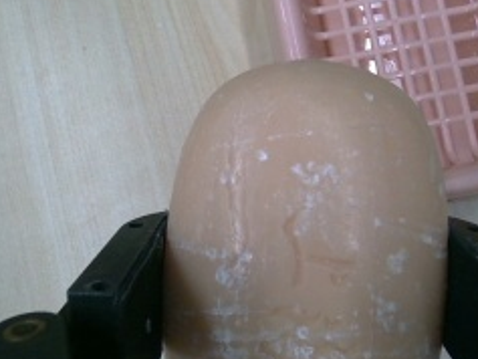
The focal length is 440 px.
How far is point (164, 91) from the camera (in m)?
0.175
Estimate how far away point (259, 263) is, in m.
0.072
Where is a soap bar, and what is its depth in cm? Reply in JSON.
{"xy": [305, 259], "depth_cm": 7.0}
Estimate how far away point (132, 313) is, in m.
0.069
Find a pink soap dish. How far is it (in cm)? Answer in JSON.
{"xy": [444, 27], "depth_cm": 15.6}
